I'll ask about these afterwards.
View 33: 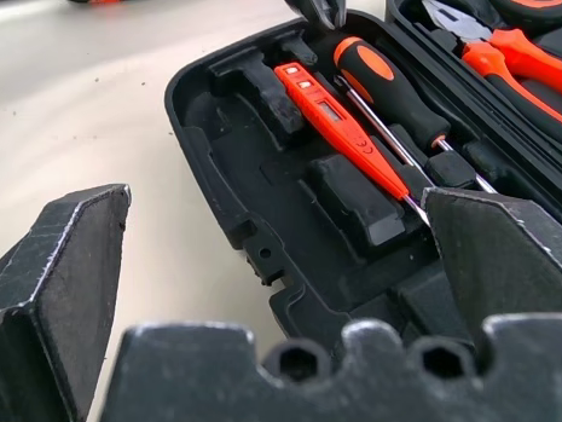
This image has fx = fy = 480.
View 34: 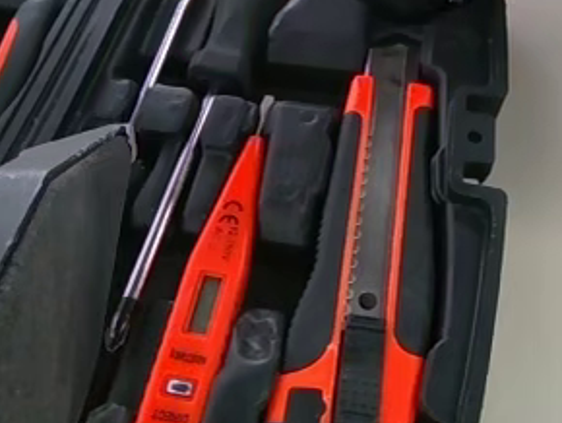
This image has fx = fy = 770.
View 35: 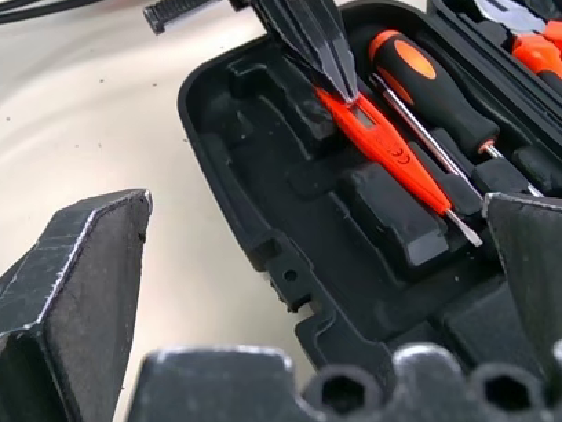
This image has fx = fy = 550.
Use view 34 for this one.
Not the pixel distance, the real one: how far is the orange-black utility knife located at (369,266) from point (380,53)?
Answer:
8.9 cm
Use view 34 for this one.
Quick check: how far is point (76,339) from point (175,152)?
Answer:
16.7 cm
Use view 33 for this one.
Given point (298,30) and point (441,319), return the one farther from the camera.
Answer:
point (298,30)
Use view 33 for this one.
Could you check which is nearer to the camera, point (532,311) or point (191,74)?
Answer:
point (532,311)
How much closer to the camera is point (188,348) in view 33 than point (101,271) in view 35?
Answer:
2.6 cm
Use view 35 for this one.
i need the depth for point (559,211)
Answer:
7.8 cm
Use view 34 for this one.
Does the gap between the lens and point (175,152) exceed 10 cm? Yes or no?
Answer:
yes
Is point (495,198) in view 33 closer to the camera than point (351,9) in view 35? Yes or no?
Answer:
yes
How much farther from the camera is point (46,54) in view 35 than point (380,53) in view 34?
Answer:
4.9 cm
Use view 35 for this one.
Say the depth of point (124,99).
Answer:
29.5 cm
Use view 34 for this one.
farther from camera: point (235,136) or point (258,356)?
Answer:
point (235,136)
